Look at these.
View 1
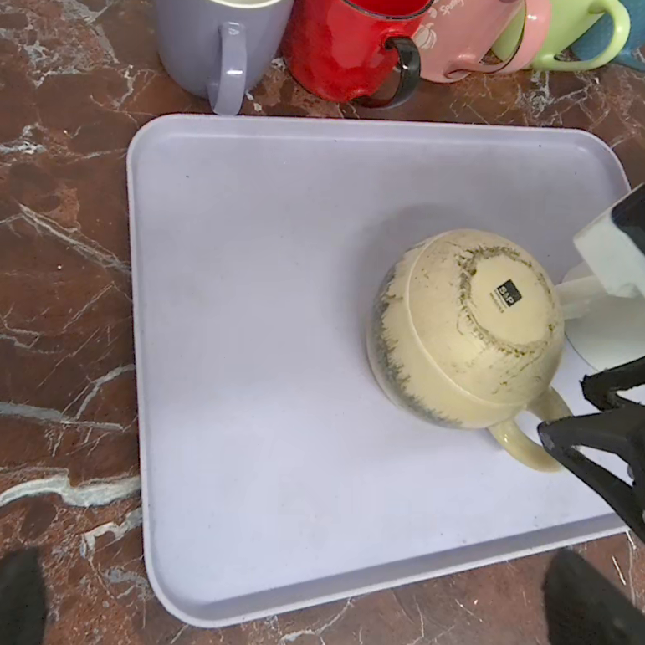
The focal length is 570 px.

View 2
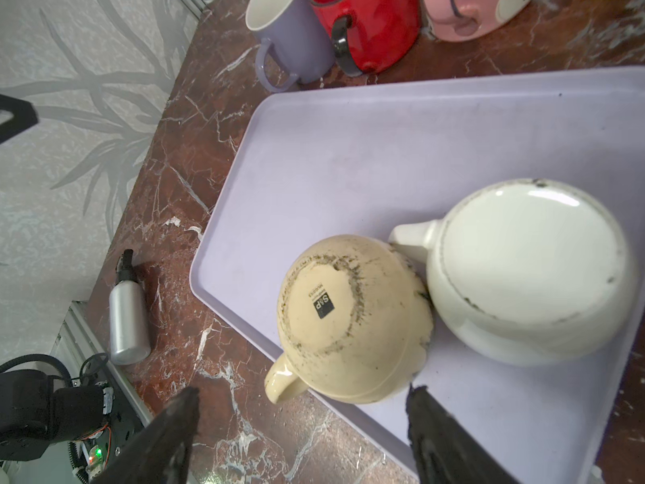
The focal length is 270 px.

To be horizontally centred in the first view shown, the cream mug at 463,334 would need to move left.
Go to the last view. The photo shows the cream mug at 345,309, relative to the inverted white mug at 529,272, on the left.
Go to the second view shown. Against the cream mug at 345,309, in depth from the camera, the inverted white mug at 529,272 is closer.
